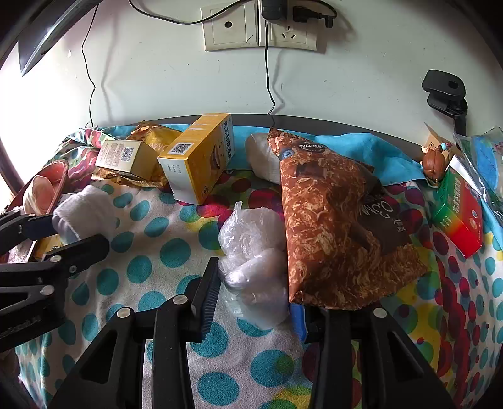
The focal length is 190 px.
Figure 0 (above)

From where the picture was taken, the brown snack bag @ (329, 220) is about 8.0 centimetres away.
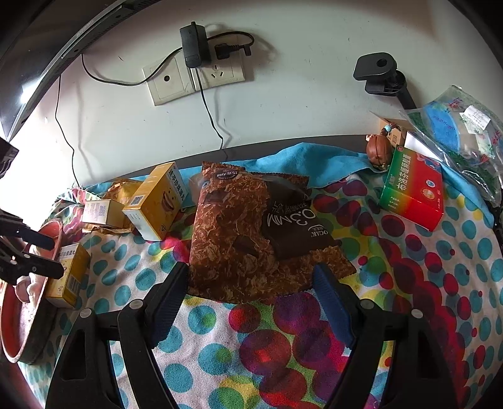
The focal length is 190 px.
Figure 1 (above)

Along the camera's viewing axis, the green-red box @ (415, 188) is 13.9 centimetres out.
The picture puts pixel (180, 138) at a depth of 32.9 centimetres.
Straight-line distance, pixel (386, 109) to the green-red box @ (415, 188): 23.7 centimetres.
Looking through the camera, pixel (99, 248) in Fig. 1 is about 20.0 centimetres away.
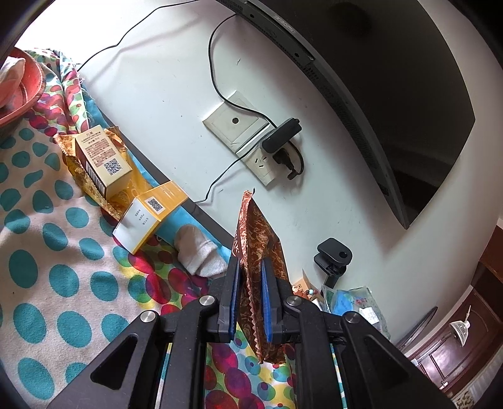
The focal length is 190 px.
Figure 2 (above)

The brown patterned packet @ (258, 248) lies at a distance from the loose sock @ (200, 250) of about 8.6 centimetres.
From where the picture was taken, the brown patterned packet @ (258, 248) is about 12.0 centimetres away.
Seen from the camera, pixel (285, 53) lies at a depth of 24.1 centimetres.
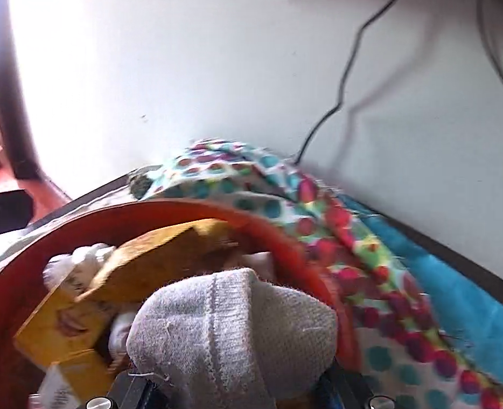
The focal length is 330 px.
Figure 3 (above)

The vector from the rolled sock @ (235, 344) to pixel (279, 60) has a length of 42.8 centimetres.
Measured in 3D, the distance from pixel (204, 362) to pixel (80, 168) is 120.2 centimetres.
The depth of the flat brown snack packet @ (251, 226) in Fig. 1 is 12.9 centimetres.
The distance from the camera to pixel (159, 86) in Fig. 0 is 26.8 centimetres.
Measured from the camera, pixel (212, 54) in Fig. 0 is 22.2 centimetres away.
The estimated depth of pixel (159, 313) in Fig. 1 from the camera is 6.9 centimetres.
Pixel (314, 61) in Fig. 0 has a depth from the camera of 20.9 centimetres.
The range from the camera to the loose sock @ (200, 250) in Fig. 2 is 18.4 centimetres.
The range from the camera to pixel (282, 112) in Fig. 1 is 29.7 centimetres.
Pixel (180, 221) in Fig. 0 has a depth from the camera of 15.3 centimetres.
